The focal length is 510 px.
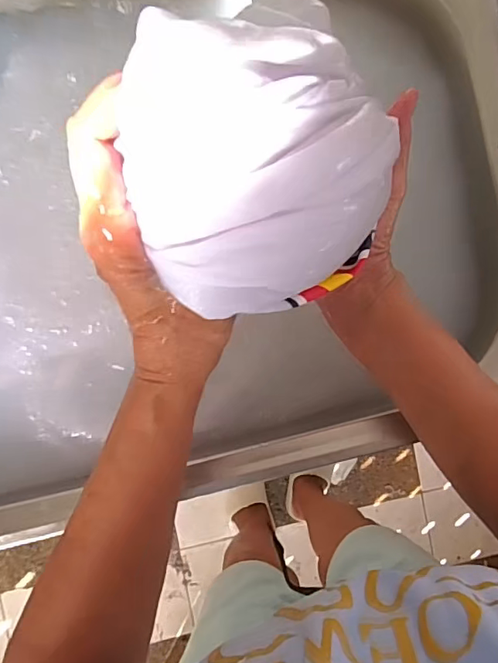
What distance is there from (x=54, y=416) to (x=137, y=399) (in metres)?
0.18

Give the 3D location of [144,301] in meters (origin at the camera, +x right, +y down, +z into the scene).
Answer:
(-0.045, -0.012, 0.229)

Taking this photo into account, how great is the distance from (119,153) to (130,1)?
265 mm

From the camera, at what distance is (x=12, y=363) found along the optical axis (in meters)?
0.40

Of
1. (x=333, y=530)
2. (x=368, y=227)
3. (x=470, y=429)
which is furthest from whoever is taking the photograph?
(x=333, y=530)

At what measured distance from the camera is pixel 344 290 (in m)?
0.33

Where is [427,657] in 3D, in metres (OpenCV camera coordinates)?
(0.079, 0.146, 0.211)

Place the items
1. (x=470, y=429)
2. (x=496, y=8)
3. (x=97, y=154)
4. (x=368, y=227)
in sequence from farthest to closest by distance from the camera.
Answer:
(x=496, y=8) → (x=470, y=429) → (x=368, y=227) → (x=97, y=154)

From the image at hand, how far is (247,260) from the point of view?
0.21m

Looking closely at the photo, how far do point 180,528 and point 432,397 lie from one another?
1.01m

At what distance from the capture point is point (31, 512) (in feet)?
1.23

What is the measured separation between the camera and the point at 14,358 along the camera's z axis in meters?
0.40

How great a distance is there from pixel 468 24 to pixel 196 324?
0.33m

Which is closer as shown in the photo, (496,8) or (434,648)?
(434,648)

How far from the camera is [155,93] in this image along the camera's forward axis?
7.71 inches

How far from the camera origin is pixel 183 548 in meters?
1.19

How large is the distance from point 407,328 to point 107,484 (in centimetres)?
20.1

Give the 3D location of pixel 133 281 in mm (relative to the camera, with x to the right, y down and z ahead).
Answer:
(-49, -21, 225)

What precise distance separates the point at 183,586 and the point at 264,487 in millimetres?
297

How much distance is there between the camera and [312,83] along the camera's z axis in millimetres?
214

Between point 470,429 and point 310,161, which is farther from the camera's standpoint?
point 470,429

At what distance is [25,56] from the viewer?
408 millimetres

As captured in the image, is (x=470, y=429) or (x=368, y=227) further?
(x=470, y=429)
